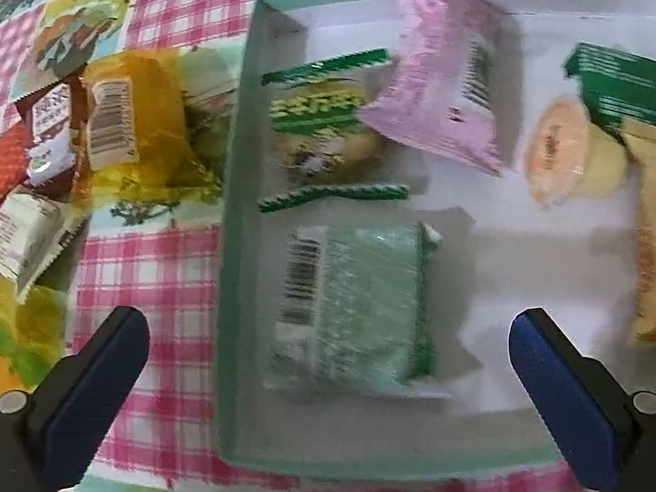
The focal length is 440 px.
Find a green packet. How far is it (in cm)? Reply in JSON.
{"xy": [351, 326], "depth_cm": 14.4}
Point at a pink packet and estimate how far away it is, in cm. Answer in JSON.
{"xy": [433, 106], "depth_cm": 16.8}
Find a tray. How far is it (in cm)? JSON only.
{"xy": [508, 256], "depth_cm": 16.9}
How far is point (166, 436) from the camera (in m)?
0.162
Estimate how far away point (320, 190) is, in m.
0.190
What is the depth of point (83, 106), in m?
0.239
